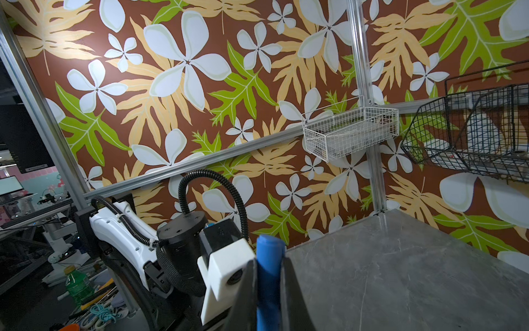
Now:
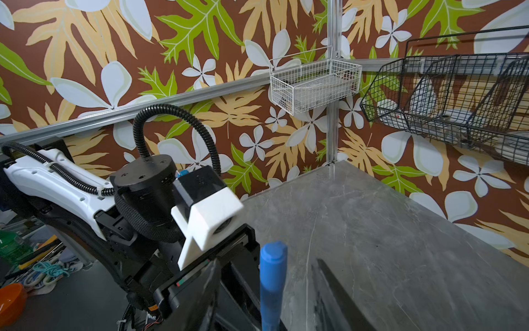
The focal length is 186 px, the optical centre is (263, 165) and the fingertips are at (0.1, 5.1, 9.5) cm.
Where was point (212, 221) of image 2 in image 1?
[225, 270]
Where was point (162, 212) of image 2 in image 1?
[192, 264]
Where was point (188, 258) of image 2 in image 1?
[209, 311]
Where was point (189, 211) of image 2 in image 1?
[209, 260]
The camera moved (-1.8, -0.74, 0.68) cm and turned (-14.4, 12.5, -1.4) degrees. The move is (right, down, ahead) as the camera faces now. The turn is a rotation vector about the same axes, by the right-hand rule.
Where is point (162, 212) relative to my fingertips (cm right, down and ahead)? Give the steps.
Match in image 1: (192, 264)
Lens distortion: small
Corrected for the turn = (192, 264) rotated by (14.4, -12.5, 1.4) degrees = (148, 215)
Disparity in x = 148 − 162 = -14 px
Pixels from centre = 148 − 263 = -115 px
Depth = (focal length × move right − pixels from centre × move ahead) / disparity = (186 × (-1.8) − (-115) × 0.68) / (-14) = (-334.8 − (-78.2)) / (-14) = -256.6 / (-14) = 18.3 cm
Right of the camera ≈ -9.9 cm
Down from the camera ≈ 4.4 cm
From the fingertips = (right, down, depth) − fingertips = (-9.9, 4.4, 18.3) − (0.1, 5.1, 9.5) = (-10.0, -0.7, 8.8) cm
Would closing now pinch that exact spot? no
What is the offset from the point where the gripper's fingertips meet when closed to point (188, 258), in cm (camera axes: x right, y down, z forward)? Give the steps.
Match in image 1: (209, 311)
Lens distortion: small
Corrected for the turn = (209, 311) rotated by (14.4, -12.5, 1.4) degrees = (170, 254)
Disparity in x = 170 − 188 = -18 px
Pixels from centre = 170 − 263 = -93 px
Depth = (focal length × move right − pixels from centre × move ahead) / disparity = (186 × (-1.8) − (-93) × 0.68) / (-18) = (-334.8 − (-63.24)) / (-18) = -271.56 / (-18) = 15.1 cm
Right of the camera ≈ -6.1 cm
Down from the camera ≈ 7.1 cm
From the fingertips = (right, down, depth) − fingertips = (-6.1, 7.1, 15.1) − (0.1, 5.1, 9.5) = (-6.2, 2.0, 5.6) cm
Would closing now pinch that exact spot? no
